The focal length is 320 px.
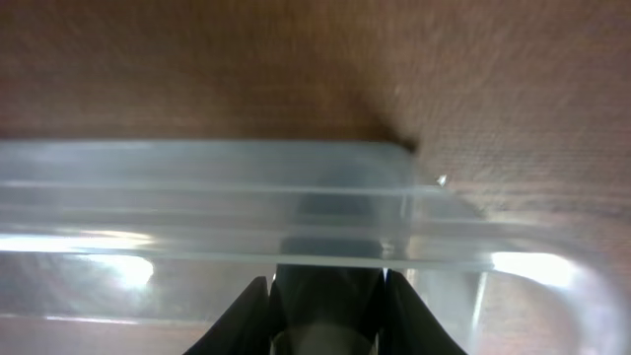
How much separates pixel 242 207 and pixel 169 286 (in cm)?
7.1

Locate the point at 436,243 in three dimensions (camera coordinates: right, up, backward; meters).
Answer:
(0.062, -0.034, -0.161)

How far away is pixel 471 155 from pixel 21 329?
29.5cm

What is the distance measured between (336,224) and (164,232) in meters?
0.094

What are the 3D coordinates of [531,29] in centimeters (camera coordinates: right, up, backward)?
(8.7, 5.9, -12.6)

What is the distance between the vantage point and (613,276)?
16.1 cm

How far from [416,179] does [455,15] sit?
0.233ft

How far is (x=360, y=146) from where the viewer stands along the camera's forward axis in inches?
5.85

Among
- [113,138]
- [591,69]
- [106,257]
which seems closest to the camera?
[591,69]

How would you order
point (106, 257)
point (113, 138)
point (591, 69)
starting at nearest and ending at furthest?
point (591, 69) → point (113, 138) → point (106, 257)

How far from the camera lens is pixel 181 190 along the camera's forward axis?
0.538 ft

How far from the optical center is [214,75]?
0.143 meters

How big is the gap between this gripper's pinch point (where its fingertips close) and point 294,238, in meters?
0.072

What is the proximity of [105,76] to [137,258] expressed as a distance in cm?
9.9

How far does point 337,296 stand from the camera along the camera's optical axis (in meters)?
0.078

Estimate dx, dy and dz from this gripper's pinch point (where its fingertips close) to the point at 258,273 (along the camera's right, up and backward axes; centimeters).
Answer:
(-3.0, -1.9, -8.2)

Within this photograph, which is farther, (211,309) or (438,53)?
(211,309)

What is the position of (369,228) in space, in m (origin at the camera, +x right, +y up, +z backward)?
(0.029, -0.026, -0.161)

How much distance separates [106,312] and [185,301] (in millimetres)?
55

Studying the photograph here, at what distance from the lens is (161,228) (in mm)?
172

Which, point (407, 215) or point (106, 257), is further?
point (106, 257)

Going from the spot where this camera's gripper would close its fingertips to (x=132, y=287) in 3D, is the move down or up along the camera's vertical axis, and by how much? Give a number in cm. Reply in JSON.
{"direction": "down", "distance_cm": 3.1}

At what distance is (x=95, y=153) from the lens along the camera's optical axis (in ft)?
0.530

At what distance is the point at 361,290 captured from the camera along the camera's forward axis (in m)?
0.081

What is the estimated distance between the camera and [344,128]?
14.6cm

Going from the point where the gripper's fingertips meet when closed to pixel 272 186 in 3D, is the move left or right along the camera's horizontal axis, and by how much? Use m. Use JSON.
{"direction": "left", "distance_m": 0.020}

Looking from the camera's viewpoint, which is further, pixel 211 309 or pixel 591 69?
pixel 211 309
